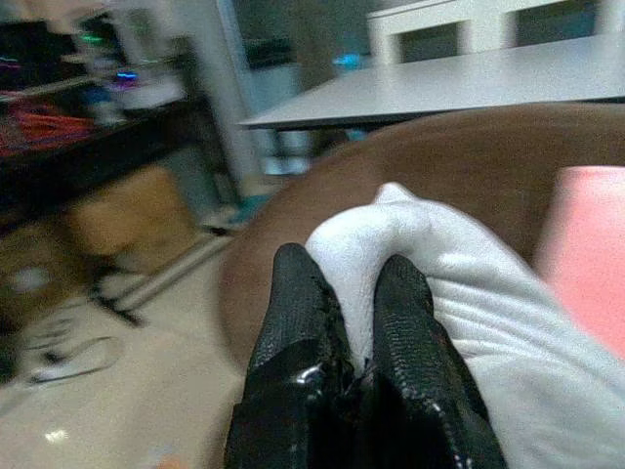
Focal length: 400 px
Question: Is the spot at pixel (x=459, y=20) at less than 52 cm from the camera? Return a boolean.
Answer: False

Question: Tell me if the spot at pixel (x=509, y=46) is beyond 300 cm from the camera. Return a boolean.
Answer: False

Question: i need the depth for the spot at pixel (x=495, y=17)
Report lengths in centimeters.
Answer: Approximately 115.7 cm

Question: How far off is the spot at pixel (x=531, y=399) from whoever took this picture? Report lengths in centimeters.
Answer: Approximately 7.8 cm

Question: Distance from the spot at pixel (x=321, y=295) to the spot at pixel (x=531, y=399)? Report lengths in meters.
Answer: Approximately 0.048 m

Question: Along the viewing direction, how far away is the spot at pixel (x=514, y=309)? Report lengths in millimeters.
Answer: Approximately 102 mm

